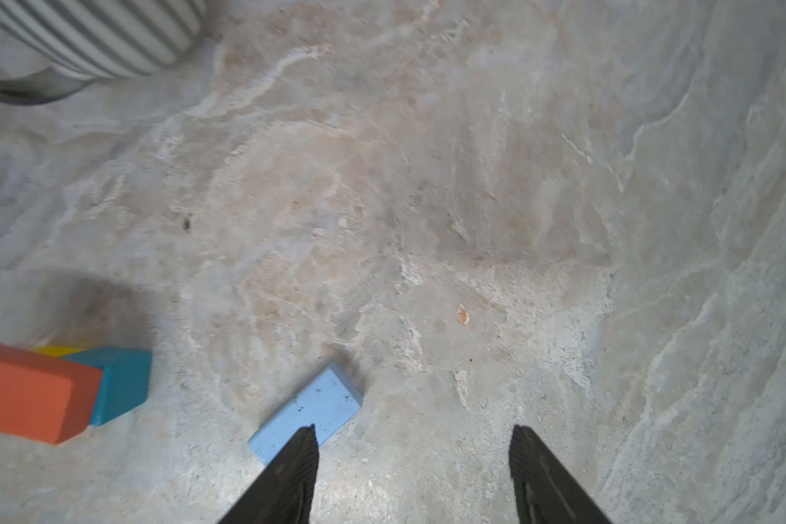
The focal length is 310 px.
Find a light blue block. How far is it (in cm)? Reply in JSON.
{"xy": [323, 406], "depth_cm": 17.9}
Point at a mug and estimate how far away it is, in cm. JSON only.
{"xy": [113, 21], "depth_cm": 14.1}
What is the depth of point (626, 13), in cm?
21.1
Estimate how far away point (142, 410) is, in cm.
18.7
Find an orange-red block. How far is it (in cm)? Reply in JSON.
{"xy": [48, 387], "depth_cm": 14.0}
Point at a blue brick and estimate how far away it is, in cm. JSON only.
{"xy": [125, 366], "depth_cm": 17.0}
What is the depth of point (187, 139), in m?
0.192
